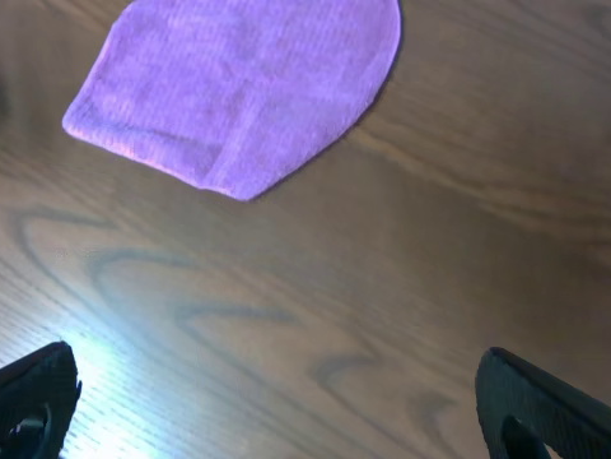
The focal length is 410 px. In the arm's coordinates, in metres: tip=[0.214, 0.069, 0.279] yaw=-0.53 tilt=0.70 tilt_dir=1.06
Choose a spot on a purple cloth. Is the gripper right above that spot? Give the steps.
Purple cloth: at (232, 83)
Going straight down, the gripper lands at: (278, 353)
Offset right in the picture ≈ -0.049 m
Offset up in the picture ≈ 0.271 m
Picture right, in the arm's axes = (cos(yaw), sin(yaw)) = (cos(-0.53), sin(-0.53)) = (0.863, -0.506)
Picture up, in the arm's axes = (-sin(yaw), cos(yaw)) = (0.506, 0.863)
Move = offset right × picture right + offset up × picture up = -0.049 × (0.863, -0.506) + 0.271 × (0.506, 0.863) = (0.095, 0.259) m
Target = tip + move = (0.214, 0.069) + (0.095, 0.259) = (0.309, 0.328) m
Distance to move = √(0.095² + 0.259²) = 0.276 m
Lined up (within 0.02 m)? 0.276 ≥ 0.02, so no
